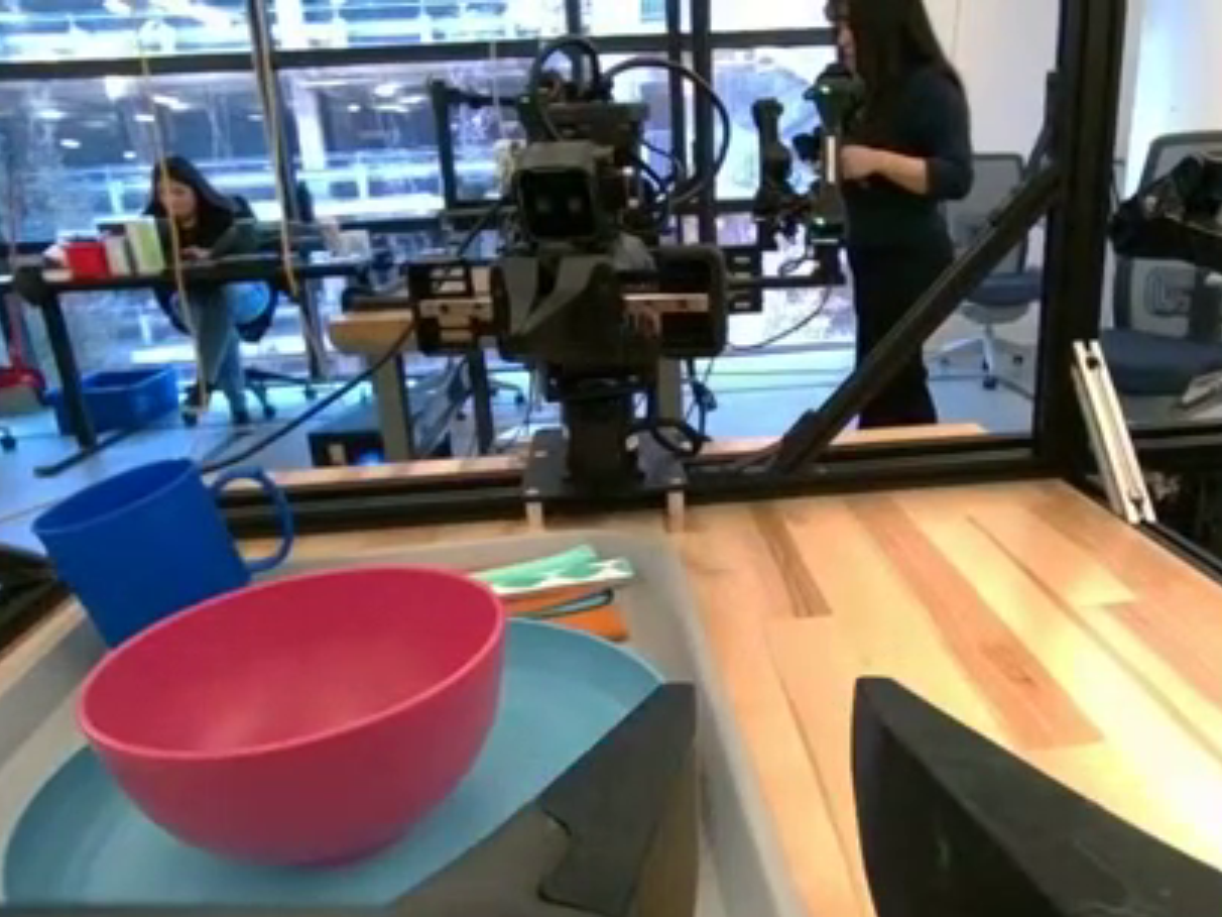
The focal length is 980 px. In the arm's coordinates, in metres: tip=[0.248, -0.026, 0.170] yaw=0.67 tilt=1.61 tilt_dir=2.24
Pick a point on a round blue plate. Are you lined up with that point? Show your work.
Round blue plate: pixel (92, 857)
Where the gripper would land, going straight down: below the picture
Offset right in the picture ≈ -0.250 m
Offset up in the picture ≈ 0.218 m
Picture right, in the arm's axes = (cos(yaw), sin(yaw)) = (cos(0.67), sin(0.67)) = (0.784, 0.621)
Picture up, in the arm's axes = (-sin(yaw), cos(yaw)) = (-0.621, 0.784)
Move = offset right × picture right + offset up × picture up = -0.250 × (0.784, 0.621) + 0.218 × (-0.621, 0.784) = (-0.331, 0.016) m
Target = tip + move = (0.248, -0.026) + (-0.331, 0.016) = (-0.083, -0.010) m
Length of the move = √((-0.331)² + 0.016²) = 0.331 m
Lined up (within 0.02 m)? 0.331 ≥ 0.02, so no
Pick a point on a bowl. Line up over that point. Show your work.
Bowl: pixel (294, 709)
Where the gripper would land, going straight down: below the picture
Offset right in the picture ≈ -0.187 m
Offset up in the picture ≈ 0.274 m
Picture right, in the arm's axes = (cos(yaw), sin(yaw)) = (cos(0.67), sin(0.67)) = (0.784, 0.621)
Picture up, in the arm's axes = (-sin(yaw), cos(yaw)) = (-0.621, 0.784)
Move = offset right × picture right + offset up × picture up = -0.187 × (0.784, 0.621) + 0.274 × (-0.621, 0.784) = (-0.317, 0.099) m
Target = tip + move = (0.248, -0.026) + (-0.317, 0.099) = (-0.069, 0.073) m
Length of the move = √((-0.317)² + 0.099²) = 0.332 m
Lined up to begin with (within 0.02 m)? 0.332 ≥ 0.02, so no
